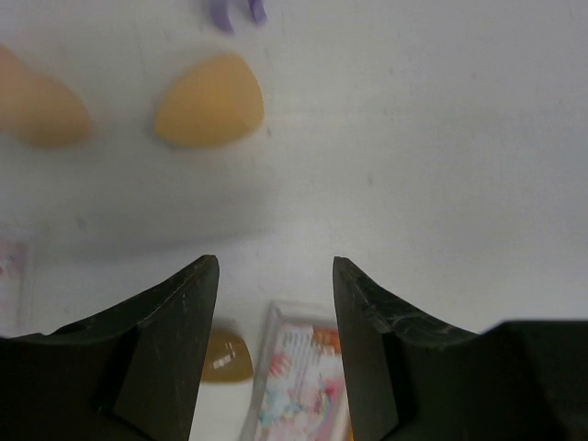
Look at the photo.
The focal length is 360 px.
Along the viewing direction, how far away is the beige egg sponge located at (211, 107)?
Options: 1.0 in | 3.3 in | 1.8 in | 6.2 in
6.2 in
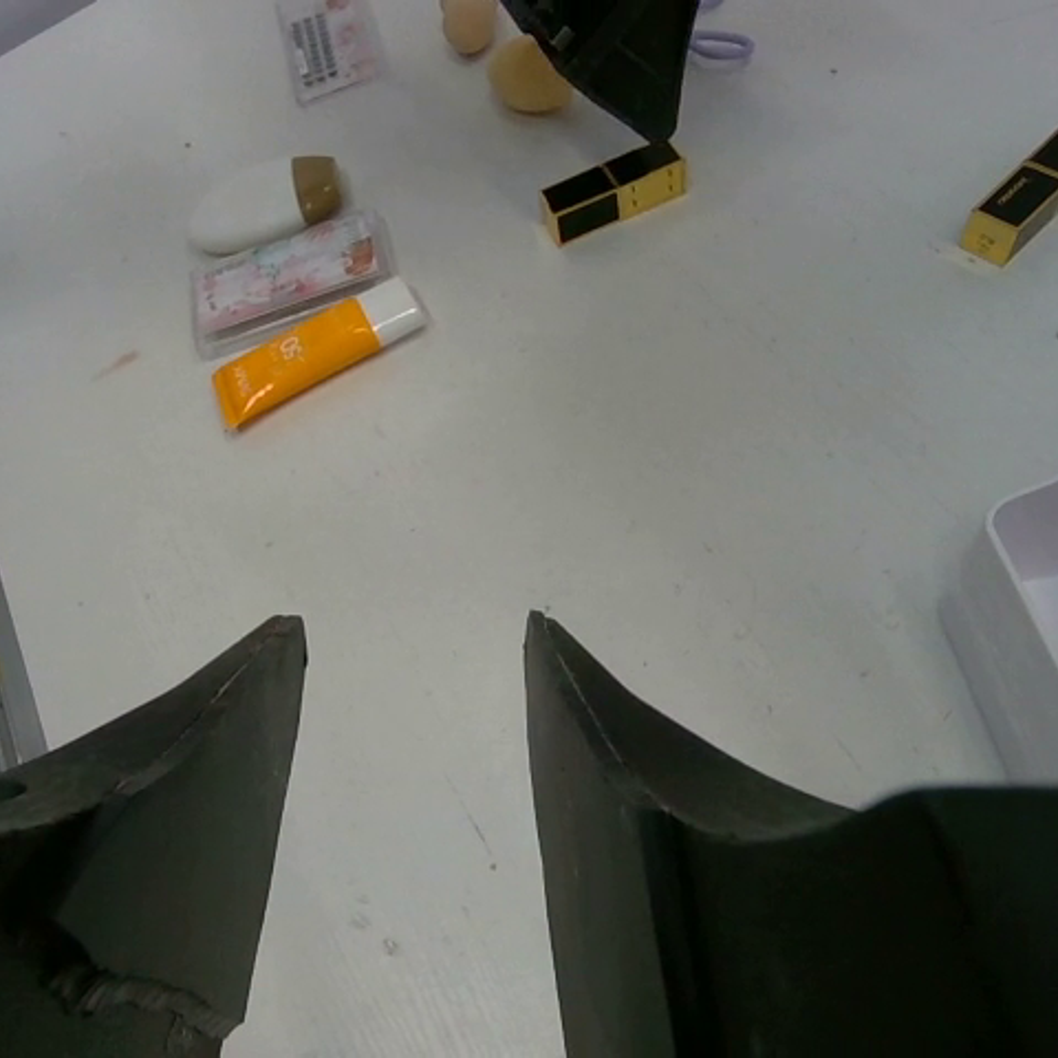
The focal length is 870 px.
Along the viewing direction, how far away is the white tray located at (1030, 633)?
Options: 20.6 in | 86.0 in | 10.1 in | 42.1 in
10.1 in
